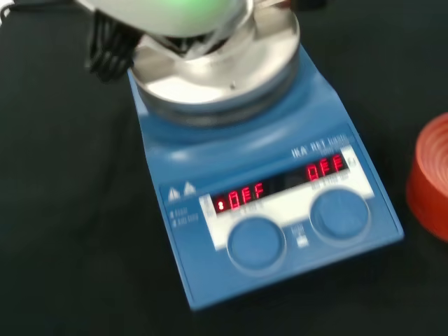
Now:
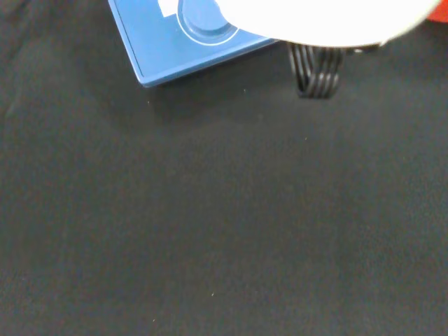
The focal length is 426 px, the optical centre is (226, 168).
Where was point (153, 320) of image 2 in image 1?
out of view
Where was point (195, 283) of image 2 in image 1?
out of view
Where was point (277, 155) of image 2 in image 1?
out of view
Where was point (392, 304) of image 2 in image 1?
out of view
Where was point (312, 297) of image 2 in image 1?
out of view
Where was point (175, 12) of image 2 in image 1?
[225, 247]
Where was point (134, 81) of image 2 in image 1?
[186, 299]
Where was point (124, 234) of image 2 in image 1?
out of view
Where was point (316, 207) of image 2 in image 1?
out of view
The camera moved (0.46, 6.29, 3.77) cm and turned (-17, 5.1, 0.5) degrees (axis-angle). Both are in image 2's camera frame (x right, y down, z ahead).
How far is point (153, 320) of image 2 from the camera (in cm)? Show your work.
Same point in image 1: out of view, so can't triangulate
Depth by eye ≈ 26.0 cm
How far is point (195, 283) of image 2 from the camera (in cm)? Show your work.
Same point in image 1: out of view, so can't triangulate
Depth by eye ≈ 26.4 cm
